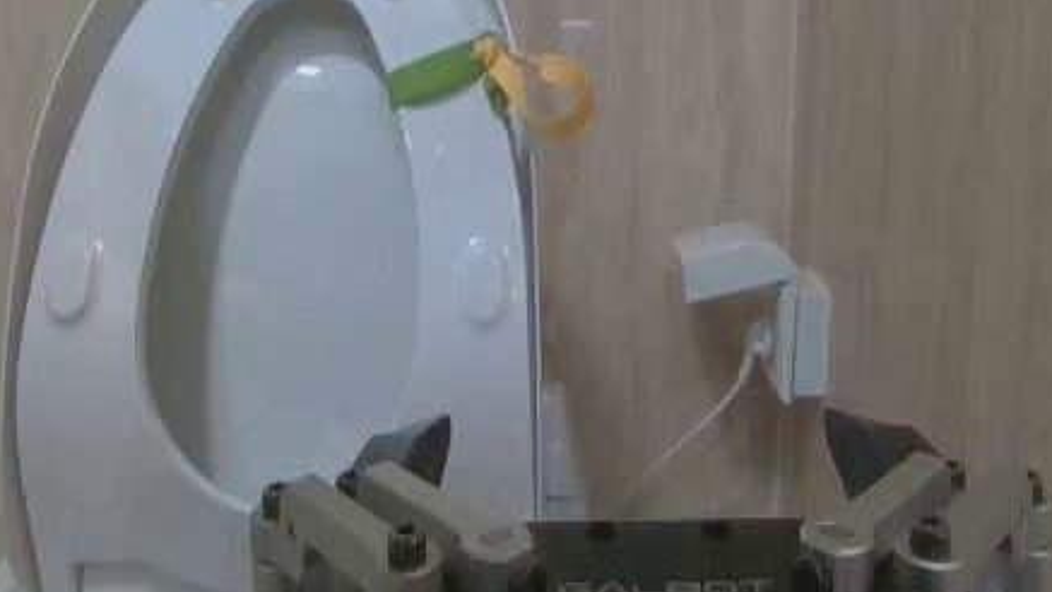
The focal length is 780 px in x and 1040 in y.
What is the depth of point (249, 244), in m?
0.652
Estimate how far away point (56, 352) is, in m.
0.568
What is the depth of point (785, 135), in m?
0.999
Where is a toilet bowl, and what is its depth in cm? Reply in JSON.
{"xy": [275, 265], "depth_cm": 65.4}
